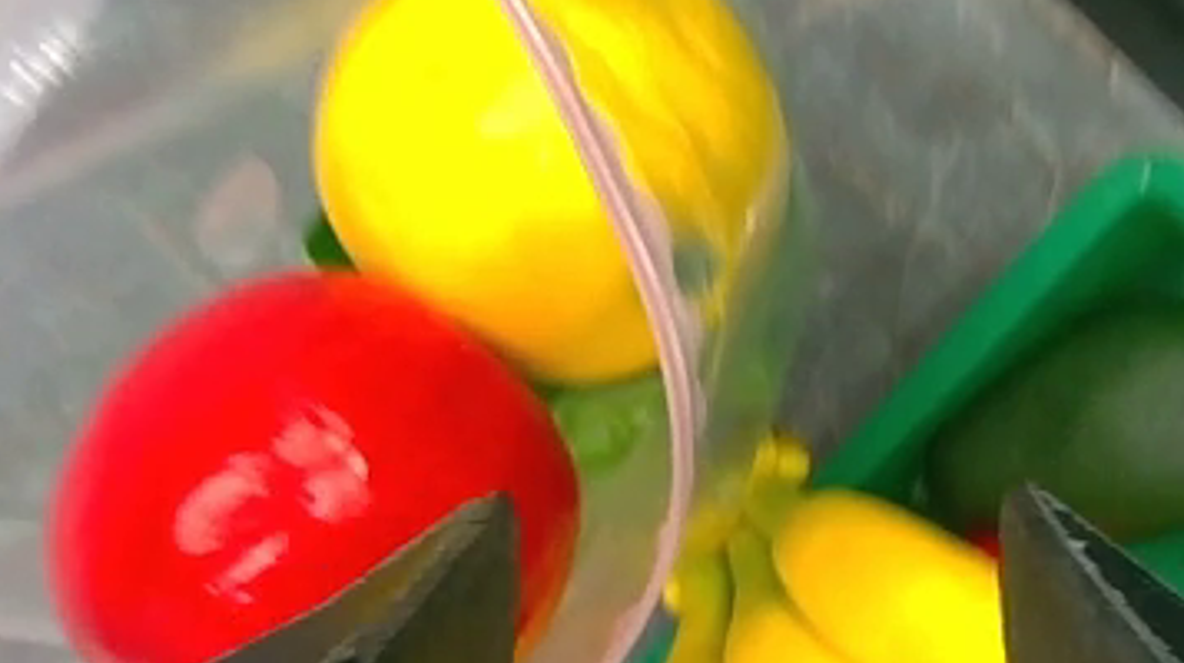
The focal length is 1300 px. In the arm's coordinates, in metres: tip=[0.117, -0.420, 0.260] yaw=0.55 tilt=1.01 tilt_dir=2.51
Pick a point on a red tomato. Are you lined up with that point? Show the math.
Red tomato: pixel (313, 416)
Where the gripper would land, going straight down: (1167, 457)
Error right in the picture ≈ -0.072 m
Error up in the picture ≈ 0.013 m
Picture right, in the arm's axes = (cos(yaw), sin(yaw)) = (cos(0.55), sin(0.55)) = (0.853, 0.523)
Picture up, in the arm's axes = (-sin(yaw), cos(yaw)) = (-0.523, 0.853)
Move = error right × picture right + error up × picture up = -0.072 × (0.853, 0.523) + 0.013 × (-0.523, 0.853) = (-0.068, -0.027) m
New position = tip + move = (0.117, -0.420) + (-0.068, -0.027) = (0.049, -0.447) m
Length of the move = √((-0.068)² + (-0.027)²) = 0.073 m
Lined up (within 0.02 m)? 0.073 ≥ 0.02, so no
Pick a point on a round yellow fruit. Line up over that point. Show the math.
Round yellow fruit: pixel (456, 190)
Where the gripper would land, going straight down: (1167, 457)
Error right in the picture ≈ -0.066 m
Error up in the picture ≈ 0.046 m
Picture right, in the arm's axes = (cos(yaw), sin(yaw)) = (cos(0.55), sin(0.55)) = (0.853, 0.523)
Picture up, in the arm's axes = (-sin(yaw), cos(yaw)) = (-0.523, 0.853)
Move = error right × picture right + error up × picture up = -0.066 × (0.853, 0.523) + 0.046 × (-0.523, 0.853) = (-0.080, 0.005) m
New position = tip + move = (0.117, -0.420) + (-0.080, 0.005) = (0.037, -0.415) m
Length of the move = √((-0.080)² + 0.005²) = 0.080 m
Already lined up (within 0.02 m)? 0.080 ≥ 0.02, so no
